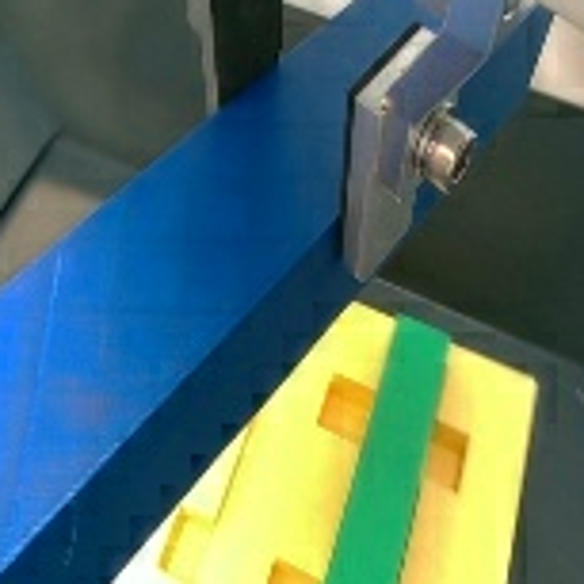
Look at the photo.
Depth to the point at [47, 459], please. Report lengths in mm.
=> Its depth is about 105 mm.
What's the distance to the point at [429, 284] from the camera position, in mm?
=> The point at [429, 284] sits about 495 mm away.
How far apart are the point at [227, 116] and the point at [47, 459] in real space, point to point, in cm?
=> Approximately 8.3 cm.
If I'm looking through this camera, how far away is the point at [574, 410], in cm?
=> It's about 45.8 cm away.
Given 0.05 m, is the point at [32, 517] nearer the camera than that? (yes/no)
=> no
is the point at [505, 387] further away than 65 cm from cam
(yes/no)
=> no
